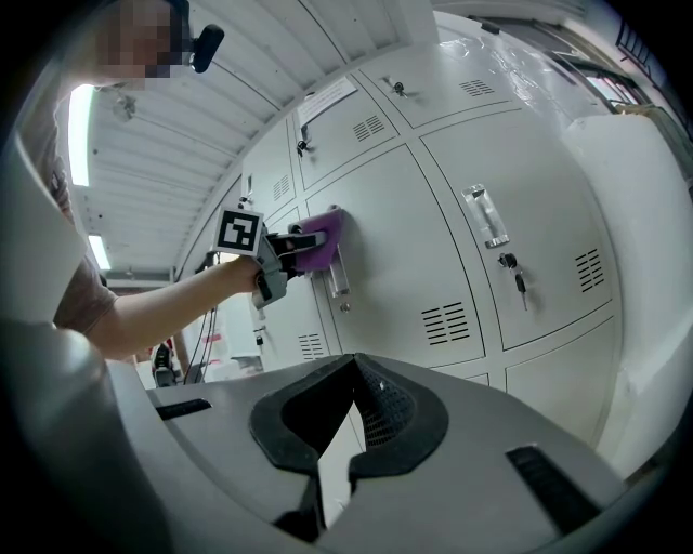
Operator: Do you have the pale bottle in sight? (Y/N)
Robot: N
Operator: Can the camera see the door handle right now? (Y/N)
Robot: Y
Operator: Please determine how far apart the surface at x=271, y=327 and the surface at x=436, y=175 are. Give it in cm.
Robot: 52.9 cm
